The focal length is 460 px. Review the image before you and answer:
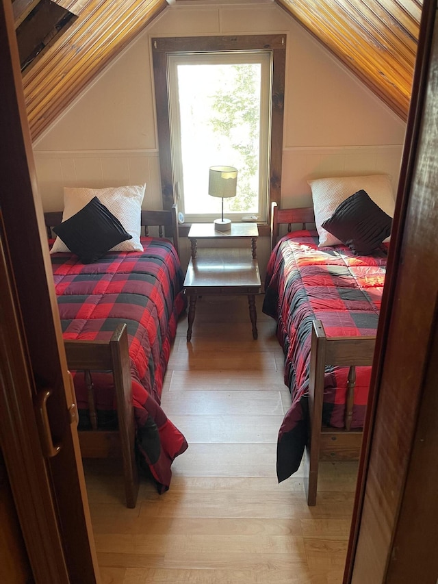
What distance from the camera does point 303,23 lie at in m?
3.21

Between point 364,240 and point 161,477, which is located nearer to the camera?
point 161,477

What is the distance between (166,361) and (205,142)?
1841 mm

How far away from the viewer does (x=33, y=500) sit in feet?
3.12

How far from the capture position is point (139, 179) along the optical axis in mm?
3738

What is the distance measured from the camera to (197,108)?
3607mm

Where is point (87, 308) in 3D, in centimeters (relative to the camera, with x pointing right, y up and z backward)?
(-72, -9, -251)

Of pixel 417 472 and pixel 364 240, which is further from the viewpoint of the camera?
pixel 364 240

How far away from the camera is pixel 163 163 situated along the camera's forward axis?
3.67 meters

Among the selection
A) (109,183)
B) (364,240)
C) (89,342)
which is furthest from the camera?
(109,183)

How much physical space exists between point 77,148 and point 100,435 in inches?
99.2

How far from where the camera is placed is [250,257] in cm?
367

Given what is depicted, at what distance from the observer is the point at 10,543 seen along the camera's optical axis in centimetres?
94

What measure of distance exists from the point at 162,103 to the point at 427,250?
129 inches

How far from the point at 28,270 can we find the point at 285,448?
1489mm

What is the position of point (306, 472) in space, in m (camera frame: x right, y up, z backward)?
(0.39, -0.81, -2.05)

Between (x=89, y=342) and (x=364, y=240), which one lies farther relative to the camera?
(x=364, y=240)

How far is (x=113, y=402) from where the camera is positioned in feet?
6.40

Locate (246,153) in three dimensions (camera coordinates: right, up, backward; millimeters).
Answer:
(221, 1136, -3744)

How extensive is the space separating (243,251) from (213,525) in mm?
2296

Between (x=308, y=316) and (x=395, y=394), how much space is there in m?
1.62

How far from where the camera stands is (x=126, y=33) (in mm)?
3078

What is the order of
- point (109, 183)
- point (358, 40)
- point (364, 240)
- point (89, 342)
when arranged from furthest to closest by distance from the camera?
point (109, 183)
point (364, 240)
point (358, 40)
point (89, 342)
